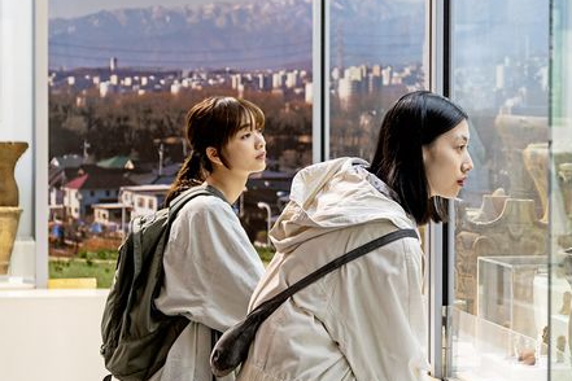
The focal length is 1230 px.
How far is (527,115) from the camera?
2.72 meters

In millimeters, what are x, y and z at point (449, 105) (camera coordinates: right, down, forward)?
(344, -179, 2583)

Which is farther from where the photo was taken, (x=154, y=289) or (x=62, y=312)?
(x=62, y=312)

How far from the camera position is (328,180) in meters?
2.63

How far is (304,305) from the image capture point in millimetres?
2484

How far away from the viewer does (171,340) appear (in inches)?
125

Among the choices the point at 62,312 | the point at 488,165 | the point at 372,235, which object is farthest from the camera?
the point at 62,312

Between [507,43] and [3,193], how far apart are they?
9.53 ft

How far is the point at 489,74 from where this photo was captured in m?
2.97

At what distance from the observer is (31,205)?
5.23 m

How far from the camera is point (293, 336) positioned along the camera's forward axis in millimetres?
2494

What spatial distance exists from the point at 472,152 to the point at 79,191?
2620mm

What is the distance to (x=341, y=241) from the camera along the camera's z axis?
2.46m

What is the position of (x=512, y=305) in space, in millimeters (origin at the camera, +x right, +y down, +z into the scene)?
(519, 263, 2799)

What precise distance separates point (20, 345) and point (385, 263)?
282 cm

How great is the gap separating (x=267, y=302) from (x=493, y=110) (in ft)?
2.55

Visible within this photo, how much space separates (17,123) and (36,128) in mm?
86

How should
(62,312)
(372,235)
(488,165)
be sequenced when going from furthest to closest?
(62,312)
(488,165)
(372,235)

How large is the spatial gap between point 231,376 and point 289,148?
7.41 ft

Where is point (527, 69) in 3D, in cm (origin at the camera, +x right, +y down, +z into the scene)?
(54, -27, 273)

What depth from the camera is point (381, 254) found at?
2.44 m

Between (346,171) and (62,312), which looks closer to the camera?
(346,171)
